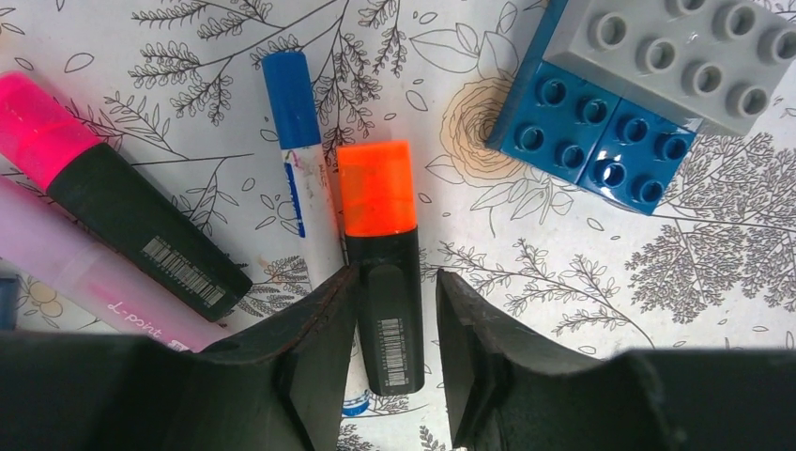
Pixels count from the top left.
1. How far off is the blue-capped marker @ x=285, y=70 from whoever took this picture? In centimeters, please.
13.3 cm.
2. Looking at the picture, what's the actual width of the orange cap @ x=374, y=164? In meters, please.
0.025 m.
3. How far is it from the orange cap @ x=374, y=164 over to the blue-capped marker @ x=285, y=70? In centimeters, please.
4.2 cm.
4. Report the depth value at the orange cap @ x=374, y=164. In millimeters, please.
141 mm.
